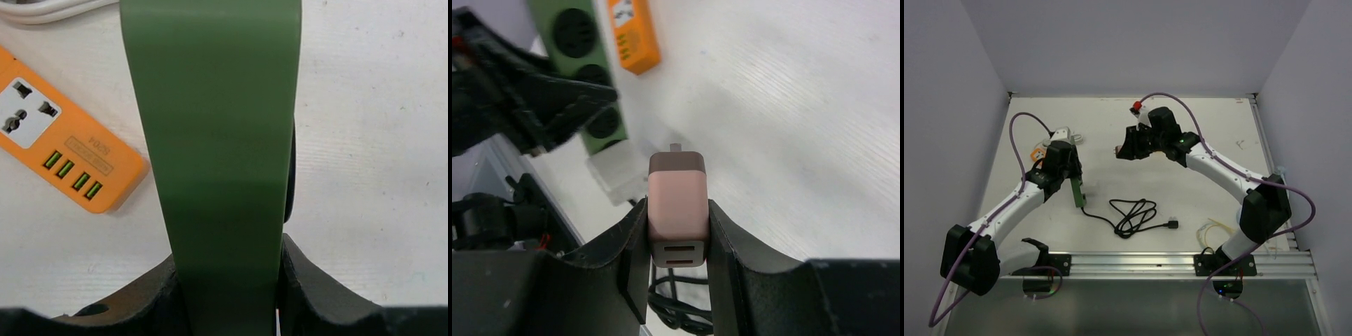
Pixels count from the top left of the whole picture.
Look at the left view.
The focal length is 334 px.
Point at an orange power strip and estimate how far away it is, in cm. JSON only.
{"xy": [51, 138], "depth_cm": 20.8}
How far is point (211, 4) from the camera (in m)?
0.049
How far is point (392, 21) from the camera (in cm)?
29.4
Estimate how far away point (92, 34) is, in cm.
24.4
